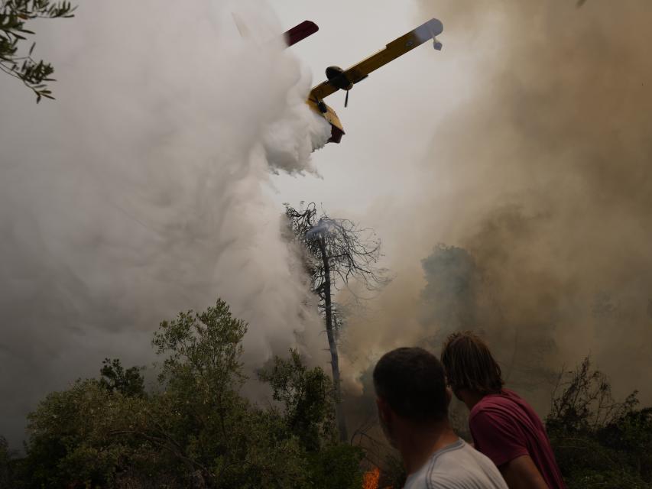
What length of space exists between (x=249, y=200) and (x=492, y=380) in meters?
18.7

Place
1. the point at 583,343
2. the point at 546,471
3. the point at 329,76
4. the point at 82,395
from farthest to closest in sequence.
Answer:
the point at 583,343 → the point at 329,76 → the point at 82,395 → the point at 546,471

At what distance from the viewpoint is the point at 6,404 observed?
21.4 meters

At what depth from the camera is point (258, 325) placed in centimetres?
2072

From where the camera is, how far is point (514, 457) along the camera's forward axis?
7.72 feet

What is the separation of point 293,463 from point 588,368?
650 inches

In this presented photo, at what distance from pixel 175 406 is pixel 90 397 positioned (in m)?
3.28

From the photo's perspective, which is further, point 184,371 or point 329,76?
point 329,76

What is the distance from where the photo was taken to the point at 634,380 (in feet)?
73.0

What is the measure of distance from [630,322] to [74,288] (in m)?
24.2

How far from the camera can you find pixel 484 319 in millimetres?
26153

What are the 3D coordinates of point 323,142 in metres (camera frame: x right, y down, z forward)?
(-0.10, -4.07, 20.13)

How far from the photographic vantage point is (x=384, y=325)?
27.5m

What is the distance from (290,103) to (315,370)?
976 centimetres

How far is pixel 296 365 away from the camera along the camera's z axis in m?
17.8

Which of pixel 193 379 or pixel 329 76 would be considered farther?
pixel 329 76

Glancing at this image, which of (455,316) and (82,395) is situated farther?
(455,316)

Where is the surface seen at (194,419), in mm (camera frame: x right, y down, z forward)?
(-2986, 3977, 11406)

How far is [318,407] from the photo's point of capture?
57.5 ft

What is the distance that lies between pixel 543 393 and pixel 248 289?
14.6m

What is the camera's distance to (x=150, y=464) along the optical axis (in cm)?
1158

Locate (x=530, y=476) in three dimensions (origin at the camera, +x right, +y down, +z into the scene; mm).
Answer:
(922, 1049, 2299)

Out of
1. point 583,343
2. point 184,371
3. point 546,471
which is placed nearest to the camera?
point 546,471
